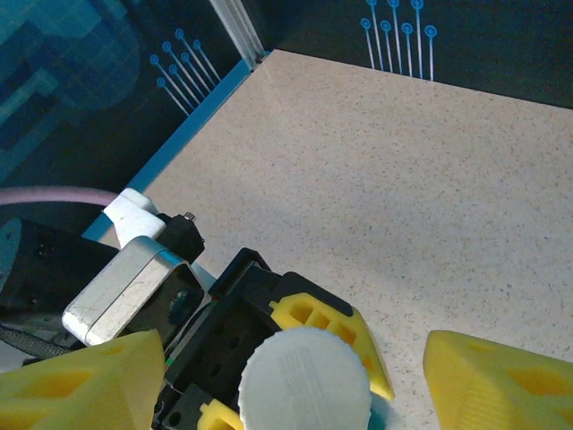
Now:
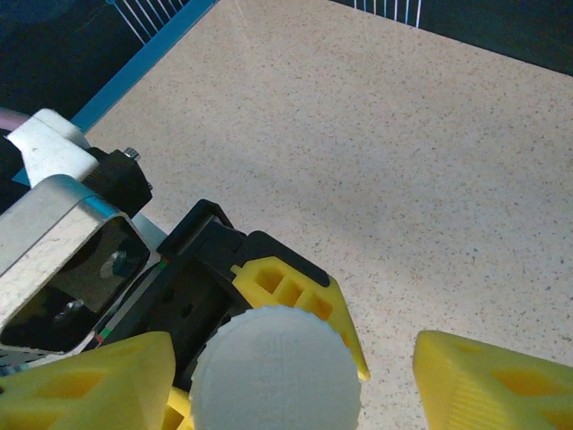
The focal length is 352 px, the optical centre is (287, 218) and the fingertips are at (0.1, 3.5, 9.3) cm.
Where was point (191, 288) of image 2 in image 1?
[237, 322]
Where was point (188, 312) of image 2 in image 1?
[236, 343]
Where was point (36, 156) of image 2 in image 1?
[123, 223]
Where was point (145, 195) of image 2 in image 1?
[199, 247]
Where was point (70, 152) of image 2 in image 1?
[146, 219]
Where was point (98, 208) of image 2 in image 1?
[169, 258]
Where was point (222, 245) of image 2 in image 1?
[261, 285]
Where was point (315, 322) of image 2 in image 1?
[332, 340]
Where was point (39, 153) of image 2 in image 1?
[125, 221]
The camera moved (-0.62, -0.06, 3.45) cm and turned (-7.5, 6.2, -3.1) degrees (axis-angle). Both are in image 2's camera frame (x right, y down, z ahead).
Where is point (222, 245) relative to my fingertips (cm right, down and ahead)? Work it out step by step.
In image 1: (261, 285)
Lens distortion: small
With the camera's turn undone = (261, 285) rotated by (7.5, -6.2, 3.1) degrees = (221, 236)
Disparity in y = 236 - 245 = -9 px, too small to triangulate
Depth by eye ≈ 15.1 cm
Right of the camera = (x - centre x) · depth / focal length = (222 - 287) · 15.1 / 352 = -2.8 cm
Down from the camera = (y - centre y) · depth / focal length = (245 - 218) · 15.1 / 352 = 1.2 cm
Offset = (right, down, depth) - fingertips = (-2.8, 1.2, 15.1) - (0.1, 3.5, 9.3) = (-2.9, -2.3, 5.8) cm
If I closed now, would that point be between the fingertips? no
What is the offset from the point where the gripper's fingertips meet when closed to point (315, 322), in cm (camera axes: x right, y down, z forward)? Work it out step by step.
In image 1: (332, 340)
Lens distortion: small
With the camera's turn undone = (332, 340) rotated by (7.5, -6.2, 3.1) degrees = (288, 291)
Disparity in y = 291 - 322 = -31 px
Pixels from centre = 291 - 218 = 73 px
Depth = (focal length · move down - pixels from centre · move ahead) / disparity = (352 · (-0.06) - 73 · 3.45) / (-31) = (-21.12 - 251.85) / (-31) = -272.97 / (-31) = 8.8 cm
Right of the camera = (x - centre x) · depth / focal length = (315 - 287) · 8.8 / 352 = 0.7 cm
Down from the camera = (y - centre y) · depth / focal length = (322 - 218) · 8.8 / 352 = 2.6 cm
Offset = (right, down, depth) - fingertips = (0.7, 2.6, 8.8) - (0.1, 3.5, 9.3) = (0.6, -0.9, -0.5) cm
If I closed now, would that point be between the fingertips? yes
